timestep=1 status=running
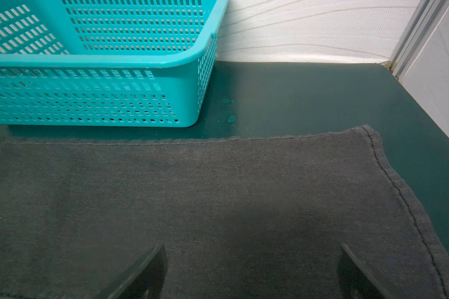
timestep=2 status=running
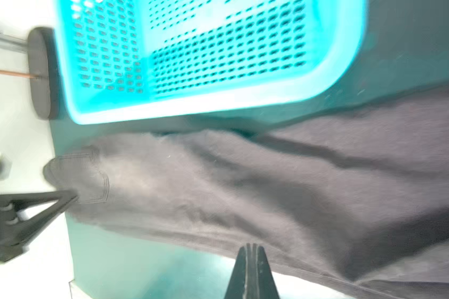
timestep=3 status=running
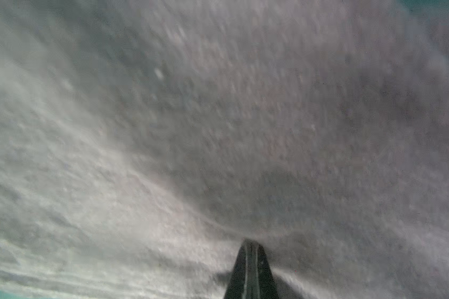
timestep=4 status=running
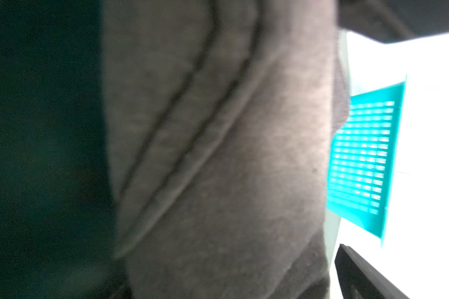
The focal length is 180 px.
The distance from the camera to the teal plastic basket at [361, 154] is twelve inches.
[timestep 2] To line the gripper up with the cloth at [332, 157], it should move four inches to the right and zero inches up.
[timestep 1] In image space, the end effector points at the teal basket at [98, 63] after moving up.
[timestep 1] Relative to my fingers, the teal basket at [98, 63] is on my left.
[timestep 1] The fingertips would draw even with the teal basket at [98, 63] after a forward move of four inches.
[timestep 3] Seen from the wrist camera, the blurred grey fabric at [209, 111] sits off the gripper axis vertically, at three inches up.
